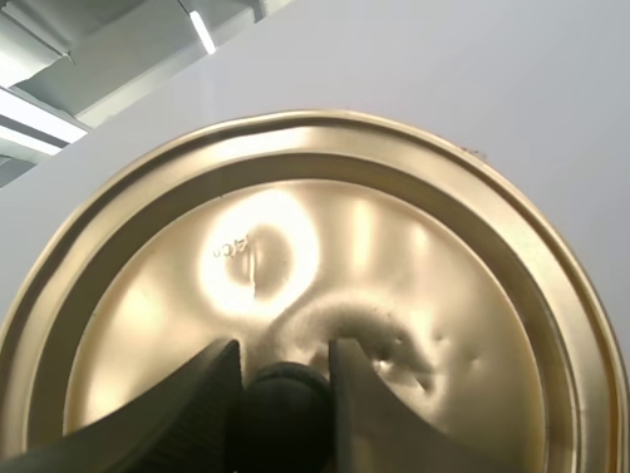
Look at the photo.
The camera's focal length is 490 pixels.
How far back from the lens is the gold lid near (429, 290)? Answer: around 5.3 inches
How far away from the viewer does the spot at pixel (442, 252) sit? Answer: around 5.4 inches
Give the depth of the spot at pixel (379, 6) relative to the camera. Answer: around 10.6 inches
